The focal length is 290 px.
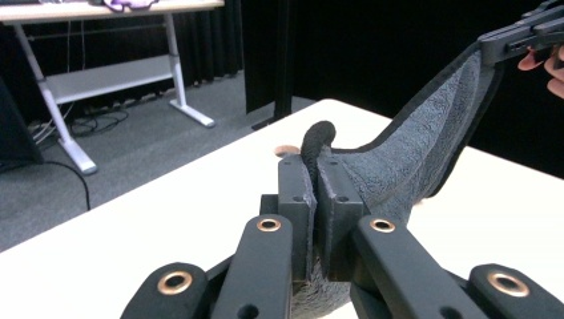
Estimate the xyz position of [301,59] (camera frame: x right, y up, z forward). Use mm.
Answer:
(109, 526, 1516)

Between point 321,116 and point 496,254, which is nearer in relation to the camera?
point 496,254

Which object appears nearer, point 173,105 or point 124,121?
point 124,121

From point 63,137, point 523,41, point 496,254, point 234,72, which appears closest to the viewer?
point 523,41

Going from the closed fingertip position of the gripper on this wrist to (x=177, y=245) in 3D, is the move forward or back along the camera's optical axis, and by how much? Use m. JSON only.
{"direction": "forward", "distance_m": 0.214}

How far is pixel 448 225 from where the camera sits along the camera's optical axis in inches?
14.51

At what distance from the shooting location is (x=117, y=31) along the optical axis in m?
1.848

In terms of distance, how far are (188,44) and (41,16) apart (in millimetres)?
1340

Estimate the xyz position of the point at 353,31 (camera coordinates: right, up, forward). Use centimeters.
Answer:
(29.6, 52.2, 117.0)

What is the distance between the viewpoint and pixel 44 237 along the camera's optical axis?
0.329 meters

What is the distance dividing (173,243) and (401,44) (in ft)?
3.282

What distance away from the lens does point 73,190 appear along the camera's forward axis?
4.632ft

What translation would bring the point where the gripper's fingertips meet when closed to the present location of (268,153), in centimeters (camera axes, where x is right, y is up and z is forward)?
(-3.2, 1.6, 37.6)

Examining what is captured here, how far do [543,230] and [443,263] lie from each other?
16.4 cm

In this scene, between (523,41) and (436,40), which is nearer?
(523,41)

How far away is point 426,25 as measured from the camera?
911mm

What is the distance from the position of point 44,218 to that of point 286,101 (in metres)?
1.291

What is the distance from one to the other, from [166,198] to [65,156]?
1663 mm

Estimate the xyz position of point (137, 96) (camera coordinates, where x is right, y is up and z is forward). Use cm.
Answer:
(-110.3, 48.4, 221.1)

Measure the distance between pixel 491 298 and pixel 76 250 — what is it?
38.1 centimetres

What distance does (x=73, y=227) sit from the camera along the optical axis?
1.122 ft

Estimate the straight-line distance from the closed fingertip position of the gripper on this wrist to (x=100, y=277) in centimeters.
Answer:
28.6

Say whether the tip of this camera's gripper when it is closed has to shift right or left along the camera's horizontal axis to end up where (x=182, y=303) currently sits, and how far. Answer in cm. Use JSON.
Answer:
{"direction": "left", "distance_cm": 2.7}

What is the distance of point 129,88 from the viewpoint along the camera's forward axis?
7.042 feet

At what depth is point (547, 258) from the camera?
0.331m

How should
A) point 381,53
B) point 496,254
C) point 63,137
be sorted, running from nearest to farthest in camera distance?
point 496,254 → point 381,53 → point 63,137

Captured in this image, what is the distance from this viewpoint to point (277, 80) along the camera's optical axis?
1601mm
